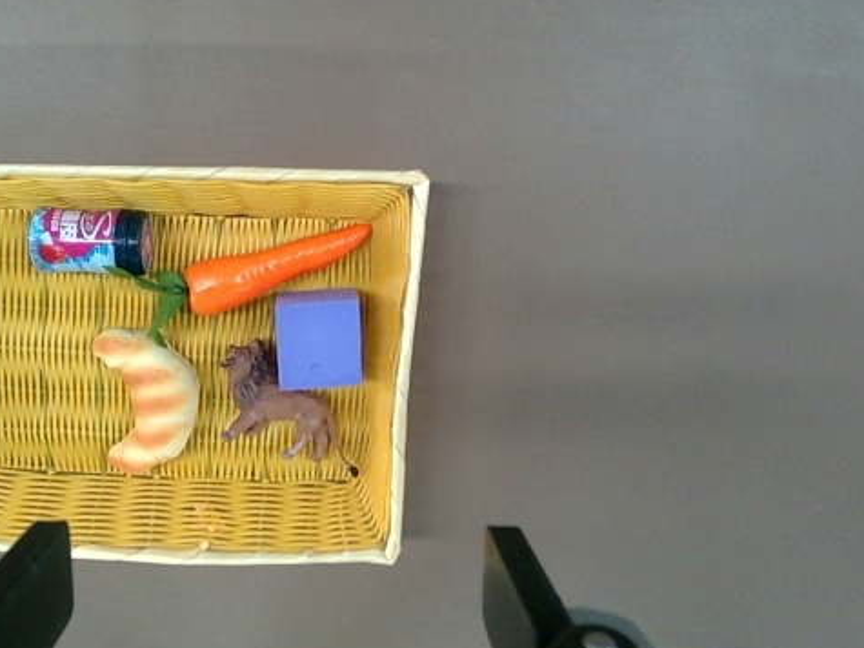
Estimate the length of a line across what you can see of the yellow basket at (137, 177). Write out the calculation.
Real size ≈ 29.3 cm
Edges: (134, 559), (139, 168)
Apparent size = √((139 - 134)² + (559 - 168)²) = 391 px
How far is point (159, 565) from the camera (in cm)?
60.3
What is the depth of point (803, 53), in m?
0.520
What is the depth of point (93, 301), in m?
0.552
